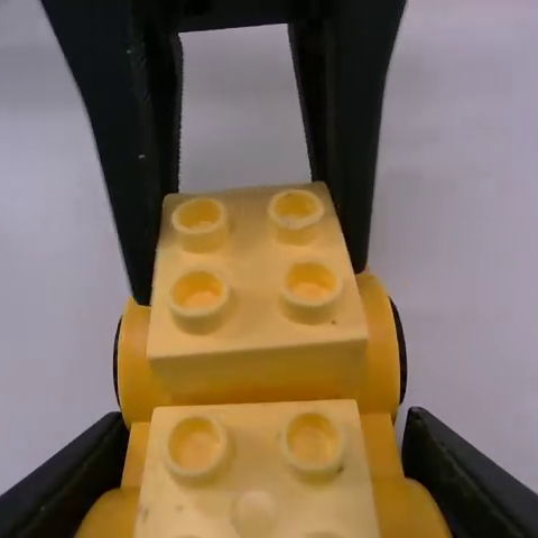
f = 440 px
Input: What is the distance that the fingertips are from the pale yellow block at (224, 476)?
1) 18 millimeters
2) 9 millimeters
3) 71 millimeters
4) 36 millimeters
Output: 4) 36 millimeters
